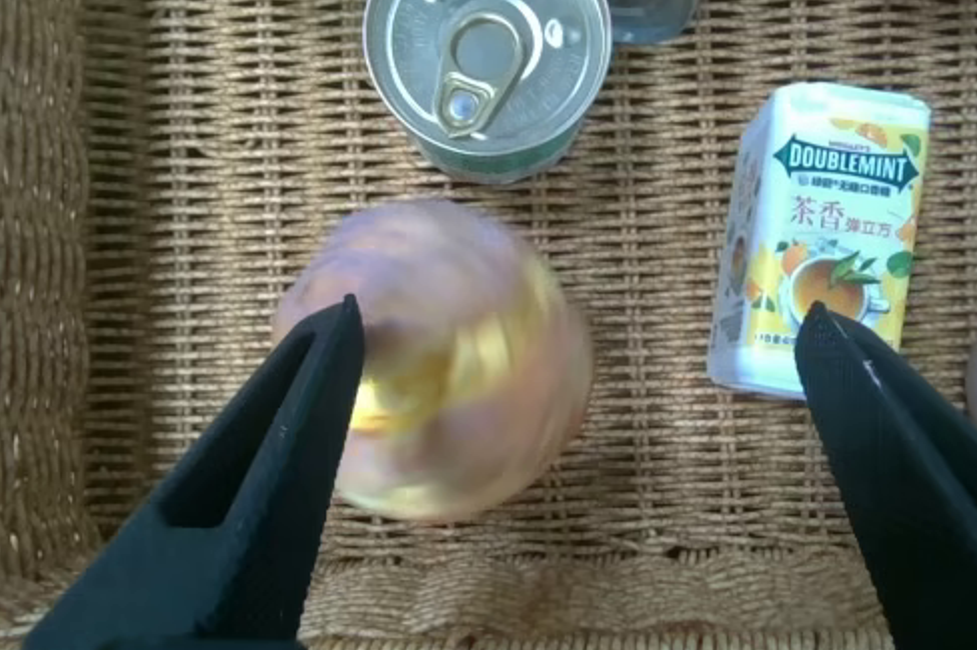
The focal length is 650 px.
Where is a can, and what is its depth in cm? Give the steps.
Location: (487, 73)
Opposite edges: (379, 88), (597, 88)
Span in pixels = 597 - 379 = 218 px
Actual span: about 5.8 cm
Distance from the camera = focal length * actual span / span in pixels = 650 * 5.8 / 218 = 17.3 cm
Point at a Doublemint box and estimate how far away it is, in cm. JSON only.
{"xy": [819, 231], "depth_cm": 16.6}
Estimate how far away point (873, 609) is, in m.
0.160
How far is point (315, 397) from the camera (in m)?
0.104
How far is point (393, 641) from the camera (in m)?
0.153
